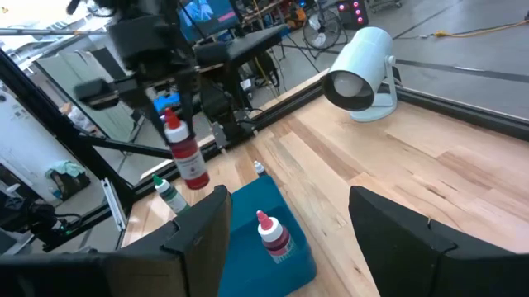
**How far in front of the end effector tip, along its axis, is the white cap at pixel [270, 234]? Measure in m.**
0.166

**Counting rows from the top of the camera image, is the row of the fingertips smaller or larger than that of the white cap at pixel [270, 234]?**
smaller

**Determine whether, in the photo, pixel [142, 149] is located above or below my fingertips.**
above

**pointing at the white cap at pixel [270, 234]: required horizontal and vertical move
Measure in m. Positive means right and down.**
-0.005, 0.149

